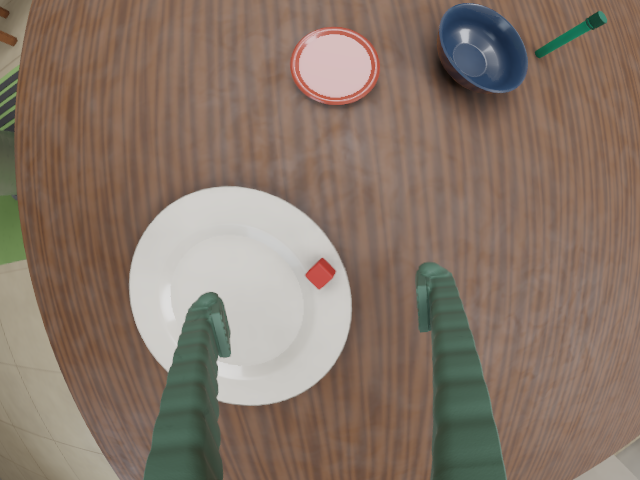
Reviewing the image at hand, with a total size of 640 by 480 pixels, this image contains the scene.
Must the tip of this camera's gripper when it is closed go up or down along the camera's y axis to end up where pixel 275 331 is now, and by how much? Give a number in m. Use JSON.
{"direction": "down", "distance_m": 0.056}

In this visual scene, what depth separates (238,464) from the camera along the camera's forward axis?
38.0 cm

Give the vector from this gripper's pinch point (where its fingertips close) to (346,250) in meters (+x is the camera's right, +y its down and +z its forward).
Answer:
(0.028, -0.036, 0.105)

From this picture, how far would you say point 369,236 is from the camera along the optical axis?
1.087ft

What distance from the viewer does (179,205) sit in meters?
0.309

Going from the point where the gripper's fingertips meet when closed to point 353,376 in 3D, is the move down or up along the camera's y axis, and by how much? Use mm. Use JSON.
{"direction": "down", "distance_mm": 118}

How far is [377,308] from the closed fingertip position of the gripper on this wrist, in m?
0.134

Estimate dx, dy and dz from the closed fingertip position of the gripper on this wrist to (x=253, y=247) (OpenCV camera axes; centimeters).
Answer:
(-7.1, -4.0, 9.9)

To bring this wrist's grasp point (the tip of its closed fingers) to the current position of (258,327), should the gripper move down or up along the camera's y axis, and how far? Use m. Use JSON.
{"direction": "down", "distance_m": 0.051}

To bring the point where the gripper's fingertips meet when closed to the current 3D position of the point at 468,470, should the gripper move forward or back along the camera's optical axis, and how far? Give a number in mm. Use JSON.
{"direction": "back", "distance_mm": 176}

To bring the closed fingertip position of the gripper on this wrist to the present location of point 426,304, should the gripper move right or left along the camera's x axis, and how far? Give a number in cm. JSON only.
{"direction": "right", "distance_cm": 6.6}

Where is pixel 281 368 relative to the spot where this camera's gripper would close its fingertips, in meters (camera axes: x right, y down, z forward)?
(-0.045, 0.100, 0.110)

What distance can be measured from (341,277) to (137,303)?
0.242 meters

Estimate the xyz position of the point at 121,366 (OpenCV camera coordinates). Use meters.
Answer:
(-0.280, 0.178, 0.357)

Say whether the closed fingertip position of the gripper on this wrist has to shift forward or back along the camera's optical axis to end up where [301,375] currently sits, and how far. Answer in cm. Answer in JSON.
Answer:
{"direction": "forward", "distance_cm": 10.8}

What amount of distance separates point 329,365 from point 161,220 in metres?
0.245

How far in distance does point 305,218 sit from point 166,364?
249mm

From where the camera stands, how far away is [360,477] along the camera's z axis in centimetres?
38.3

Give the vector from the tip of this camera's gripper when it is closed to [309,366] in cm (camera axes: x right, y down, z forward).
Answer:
(-1.2, 9.5, 10.7)

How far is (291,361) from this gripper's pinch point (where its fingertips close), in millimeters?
145
